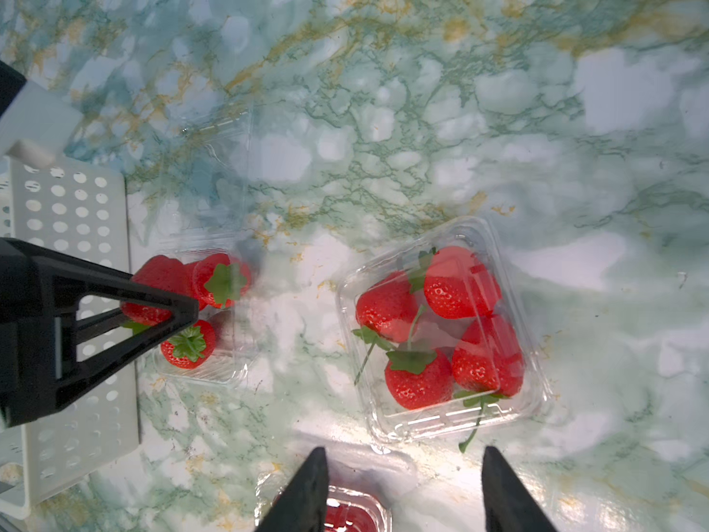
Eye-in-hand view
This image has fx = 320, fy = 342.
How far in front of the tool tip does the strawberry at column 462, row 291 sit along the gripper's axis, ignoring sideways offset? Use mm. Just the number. 89
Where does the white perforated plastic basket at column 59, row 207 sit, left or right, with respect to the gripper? left
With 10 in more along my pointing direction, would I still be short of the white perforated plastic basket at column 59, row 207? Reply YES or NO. NO
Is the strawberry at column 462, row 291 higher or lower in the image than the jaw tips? higher
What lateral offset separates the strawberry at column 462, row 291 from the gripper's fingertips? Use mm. 35 right
